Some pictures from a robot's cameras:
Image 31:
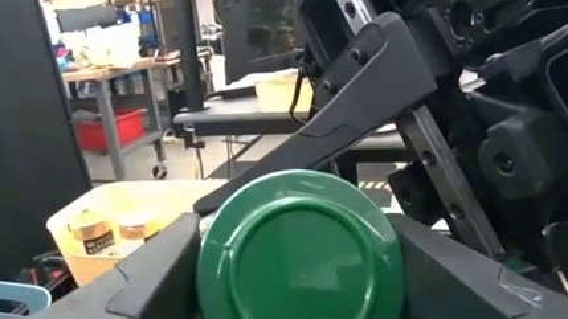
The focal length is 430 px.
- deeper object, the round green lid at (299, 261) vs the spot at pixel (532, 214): spot at pixel (532, 214)
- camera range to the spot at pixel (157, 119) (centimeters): 381
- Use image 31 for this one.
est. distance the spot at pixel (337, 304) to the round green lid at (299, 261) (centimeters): 1
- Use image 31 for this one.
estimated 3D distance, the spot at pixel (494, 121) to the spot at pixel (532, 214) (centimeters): 3
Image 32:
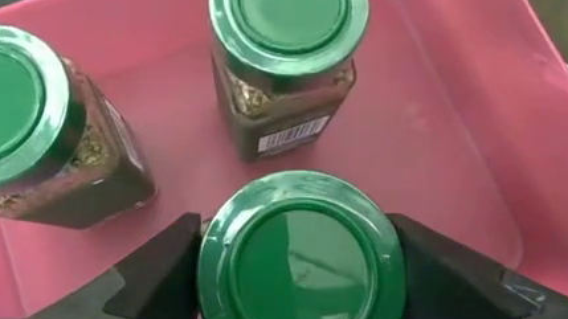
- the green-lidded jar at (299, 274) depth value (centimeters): 9
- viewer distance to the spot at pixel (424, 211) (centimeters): 22
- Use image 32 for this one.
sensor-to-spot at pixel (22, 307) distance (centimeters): 20
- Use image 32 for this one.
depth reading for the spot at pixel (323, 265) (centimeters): 9
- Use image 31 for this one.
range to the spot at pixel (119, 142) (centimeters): 348
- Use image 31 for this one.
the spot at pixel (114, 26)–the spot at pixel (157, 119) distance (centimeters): 87
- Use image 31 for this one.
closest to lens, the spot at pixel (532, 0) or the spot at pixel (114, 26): spot at pixel (532, 0)
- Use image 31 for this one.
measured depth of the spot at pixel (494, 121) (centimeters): 14
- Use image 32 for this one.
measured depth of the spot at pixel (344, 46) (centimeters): 12
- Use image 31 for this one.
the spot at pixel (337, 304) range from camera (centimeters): 9
